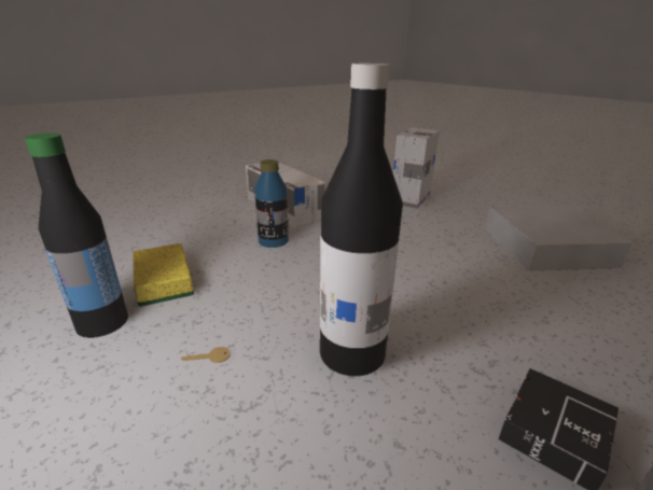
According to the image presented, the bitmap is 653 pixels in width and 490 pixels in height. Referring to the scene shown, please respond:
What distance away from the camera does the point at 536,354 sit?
0.449 m

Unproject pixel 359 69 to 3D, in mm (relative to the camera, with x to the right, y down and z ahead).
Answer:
(26, -136, 301)

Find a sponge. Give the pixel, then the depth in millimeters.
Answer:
(161, 275), 529 millimeters

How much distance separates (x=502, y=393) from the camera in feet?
1.305

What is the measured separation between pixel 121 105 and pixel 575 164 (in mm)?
2170

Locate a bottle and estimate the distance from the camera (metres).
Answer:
(75, 242), 0.408 metres

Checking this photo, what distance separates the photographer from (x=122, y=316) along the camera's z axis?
1.569 ft

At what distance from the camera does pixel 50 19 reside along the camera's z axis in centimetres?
203.6

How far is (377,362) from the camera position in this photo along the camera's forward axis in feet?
1.371

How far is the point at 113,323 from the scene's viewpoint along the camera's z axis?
46.7 centimetres

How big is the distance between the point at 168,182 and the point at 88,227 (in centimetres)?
59.7

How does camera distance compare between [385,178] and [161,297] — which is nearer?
[385,178]

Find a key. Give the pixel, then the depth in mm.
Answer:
(212, 355), 434 mm

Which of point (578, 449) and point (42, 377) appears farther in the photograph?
point (42, 377)

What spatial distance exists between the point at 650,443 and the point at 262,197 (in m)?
0.550

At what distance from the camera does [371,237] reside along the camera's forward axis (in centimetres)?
33.9

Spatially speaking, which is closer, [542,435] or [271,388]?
[542,435]

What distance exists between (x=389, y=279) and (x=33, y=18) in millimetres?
2549

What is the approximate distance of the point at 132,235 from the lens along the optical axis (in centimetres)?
70.7

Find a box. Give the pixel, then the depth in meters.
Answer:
(415,164), 0.807 meters

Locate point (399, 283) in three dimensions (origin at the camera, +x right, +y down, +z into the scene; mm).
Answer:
(109, 58, 578)
